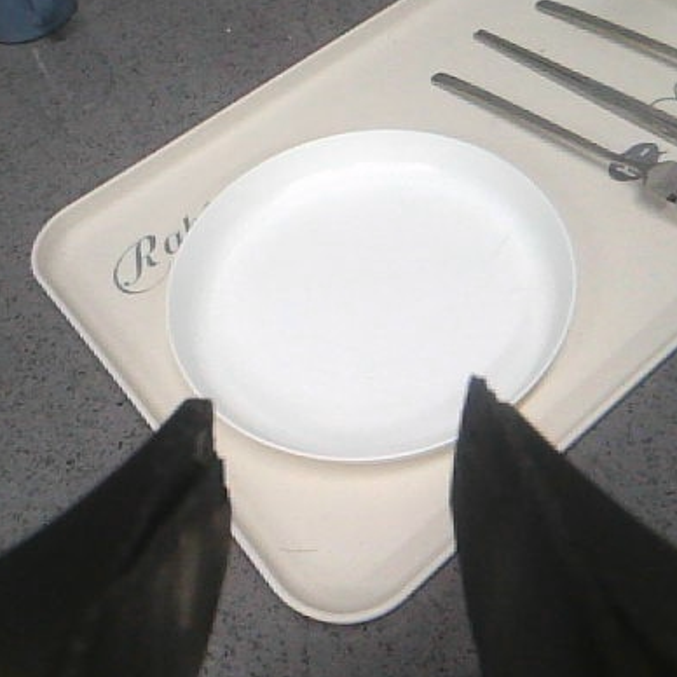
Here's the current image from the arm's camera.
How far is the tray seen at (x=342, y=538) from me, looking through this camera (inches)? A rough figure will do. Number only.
13
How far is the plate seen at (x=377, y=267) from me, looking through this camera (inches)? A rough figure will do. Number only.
16
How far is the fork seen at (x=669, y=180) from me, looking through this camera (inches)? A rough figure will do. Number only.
16
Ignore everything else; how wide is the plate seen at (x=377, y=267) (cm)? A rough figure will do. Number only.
18
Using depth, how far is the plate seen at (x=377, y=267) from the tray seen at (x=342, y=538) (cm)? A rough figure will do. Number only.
13
